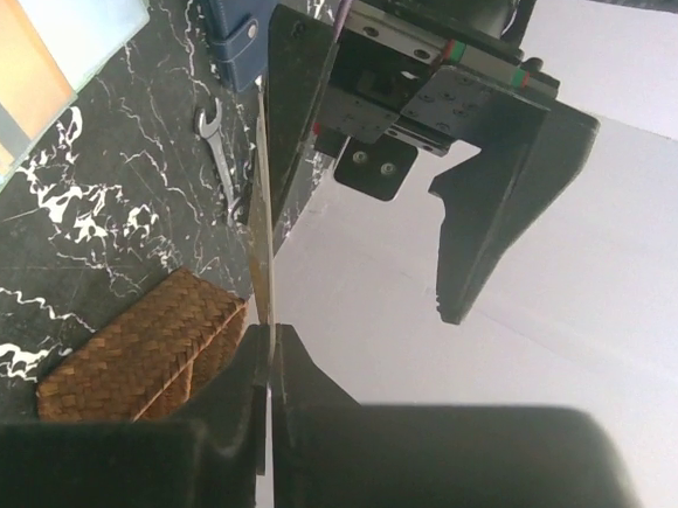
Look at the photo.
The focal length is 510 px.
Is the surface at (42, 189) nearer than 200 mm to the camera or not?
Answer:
no
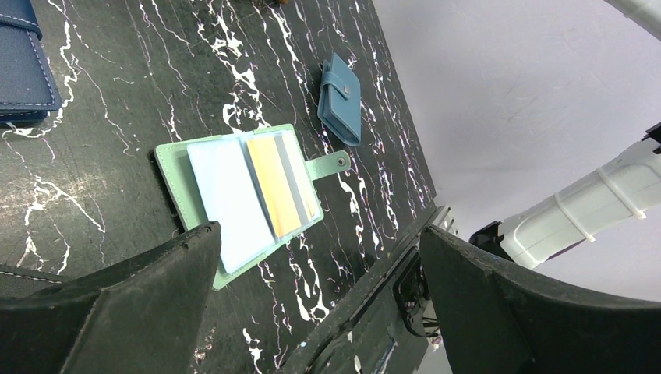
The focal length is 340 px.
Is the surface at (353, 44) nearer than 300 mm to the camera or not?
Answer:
no
